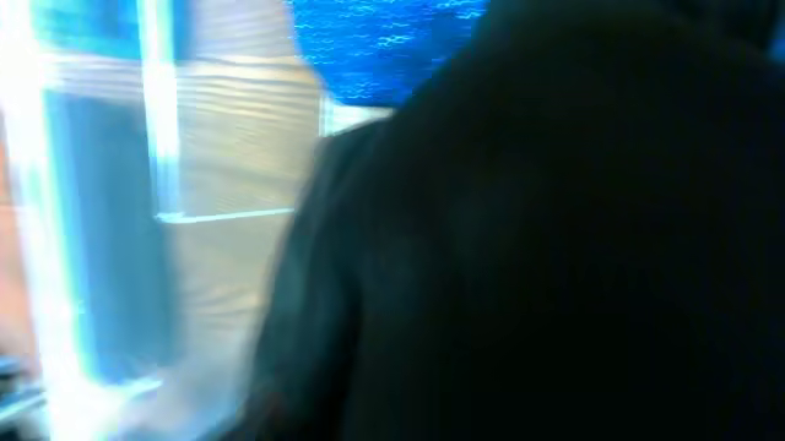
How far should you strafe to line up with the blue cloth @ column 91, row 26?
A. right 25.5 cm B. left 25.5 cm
B

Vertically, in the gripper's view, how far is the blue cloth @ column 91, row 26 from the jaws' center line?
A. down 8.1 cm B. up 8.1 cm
B

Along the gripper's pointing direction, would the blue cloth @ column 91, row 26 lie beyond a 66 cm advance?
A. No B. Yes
A

